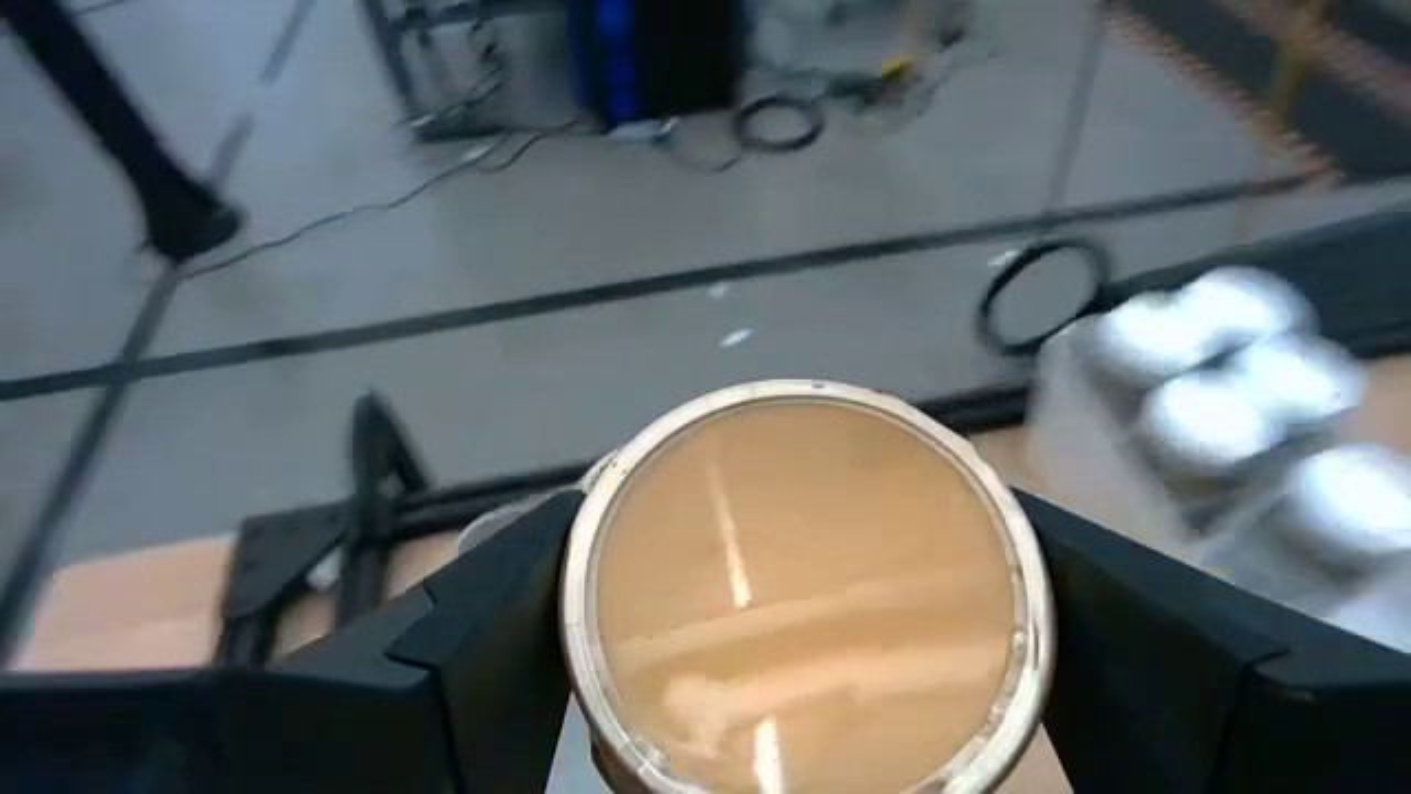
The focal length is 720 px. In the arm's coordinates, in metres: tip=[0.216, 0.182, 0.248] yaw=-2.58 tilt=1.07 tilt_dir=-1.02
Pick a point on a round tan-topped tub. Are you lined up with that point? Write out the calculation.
Round tan-topped tub: at (805, 583)
Spot straight below the gripper: (777, 528)
Offset right in the picture ≈ 0.002 m
Offset up in the picture ≈ -0.016 m
Picture right, in the arm's axes = (cos(yaw), sin(yaw)) = (cos(-2.58), sin(-2.58)) = (-0.846, -0.533)
Picture up, in the arm's axes = (-sin(yaw), cos(yaw)) = (0.533, -0.846)
Move = offset right · picture right + offset up · picture up = 0.002 · (-0.846, -0.533) + (-0.016) · (0.533, -0.846) = (-0.010, 0.012) m
Goal = tip + move = (0.216, 0.182) + (-0.010, 0.012) = (0.206, 0.194) m
Length of the move = √((-0.010)² + 0.012²) = 0.016 m
Lined up (within 0.02 m)? 0.016 < 0.02, so yes
